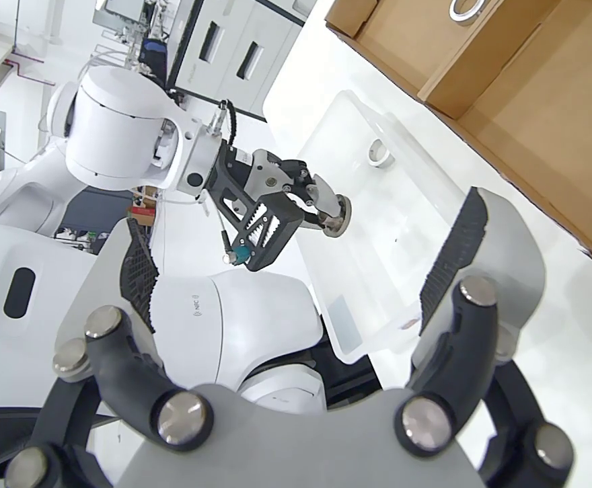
Could you check which is nearer to the camera, the surface at (558, 363) or the surface at (270, 322)?
Answer:
the surface at (558, 363)
Could you check which is nearer to the camera, the surface at (64, 37) or the surface at (385, 379)?
Answer:
the surface at (385, 379)
Could you check which is nearer to the camera, the surface at (41, 1) or the surface at (358, 218)?
Answer:
the surface at (358, 218)
distance camera the surface at (44, 36)
(Unit: cm)
Answer:
481.1 cm
Kindly provide the distance between the surface at (64, 37) and the surface at (558, 363). (Unit: cm)
Answer:
708.3 cm
Find the distance between the surface at (358, 218) and the surface at (270, 322). (Unit: cm)
Answer:
22.1 cm
Please estimate how far the surface at (41, 1) lies from the surface at (44, 36). (Unit: cm)
Answer:
56.7 cm
